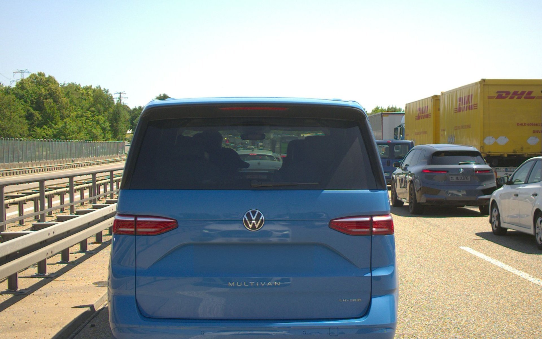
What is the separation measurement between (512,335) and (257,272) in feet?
10.7

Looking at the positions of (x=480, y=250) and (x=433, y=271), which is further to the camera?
(x=480, y=250)

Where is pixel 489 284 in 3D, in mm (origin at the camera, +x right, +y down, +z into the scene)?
(2586, 1370, 11328)

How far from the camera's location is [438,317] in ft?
29.6

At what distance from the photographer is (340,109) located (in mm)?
5939

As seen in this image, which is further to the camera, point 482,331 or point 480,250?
point 480,250

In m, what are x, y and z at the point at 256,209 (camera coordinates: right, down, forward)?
(-0.08, 0.26, 5.84)

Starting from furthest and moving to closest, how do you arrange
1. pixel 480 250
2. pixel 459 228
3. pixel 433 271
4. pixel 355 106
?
1. pixel 459 228
2. pixel 480 250
3. pixel 433 271
4. pixel 355 106

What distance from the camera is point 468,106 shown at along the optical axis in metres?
37.6

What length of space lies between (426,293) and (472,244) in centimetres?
585

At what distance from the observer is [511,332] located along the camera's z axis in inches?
329

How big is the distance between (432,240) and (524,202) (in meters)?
1.67

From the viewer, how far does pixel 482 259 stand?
1390 cm

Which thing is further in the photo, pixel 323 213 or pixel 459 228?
pixel 459 228

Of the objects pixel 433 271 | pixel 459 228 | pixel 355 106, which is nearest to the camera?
pixel 355 106

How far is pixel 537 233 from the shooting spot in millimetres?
15587

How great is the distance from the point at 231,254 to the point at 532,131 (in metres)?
30.1

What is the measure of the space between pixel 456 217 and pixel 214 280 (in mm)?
17229

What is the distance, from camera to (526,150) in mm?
34369

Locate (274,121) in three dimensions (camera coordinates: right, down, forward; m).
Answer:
(0.03, -0.27, 5.92)

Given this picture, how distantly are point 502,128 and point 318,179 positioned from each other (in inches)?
1157

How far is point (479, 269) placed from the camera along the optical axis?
12739mm

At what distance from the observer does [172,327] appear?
19.1 ft
